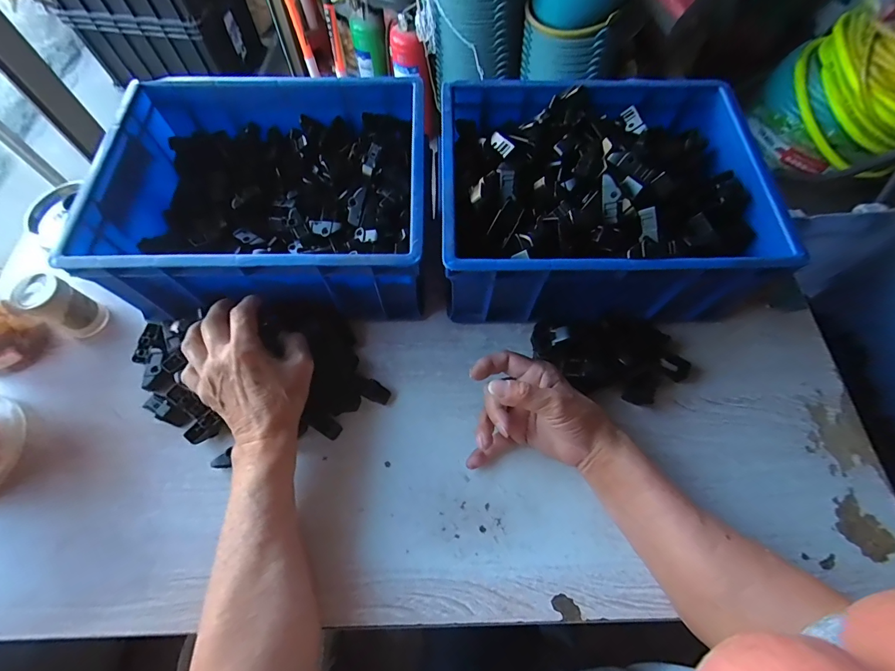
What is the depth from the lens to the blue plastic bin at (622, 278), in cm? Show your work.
Edges: (441, 253), (805, 250)
Real size parallel to the image plane ≈ 43.4 cm
Size in pixels = √((805 - 441)² + (253 - 250)²) = 364 px
Focal length ≈ 400 px
Depth = focal length × real size / size in pixels = 400 × 43.4 / 364 = 47.7 cm
